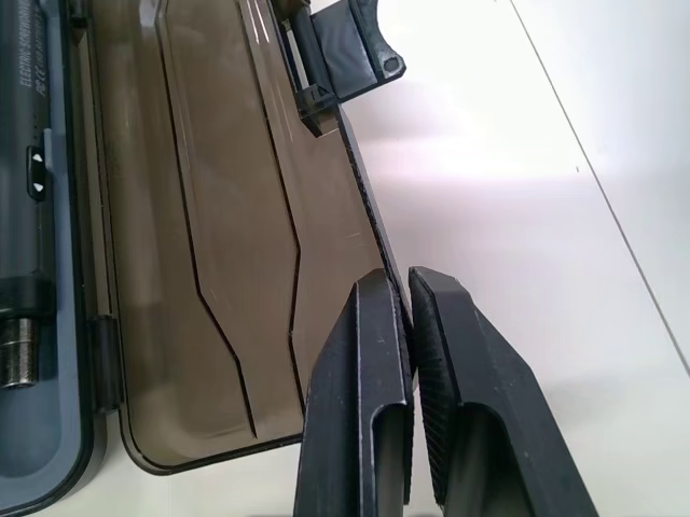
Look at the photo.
What's the straight distance from the brown lid at 211,178 over to the case at 219,231, in centimetres? Digits only.
Answer: 1.9
please estimate depth for the small hinge at 104,331
Give it in centimetres. Digits only.
Answer: 13.7
wondering how long the small hinge at 104,331 is
Give it in centimetres. Digits only.
Answer: 3.1
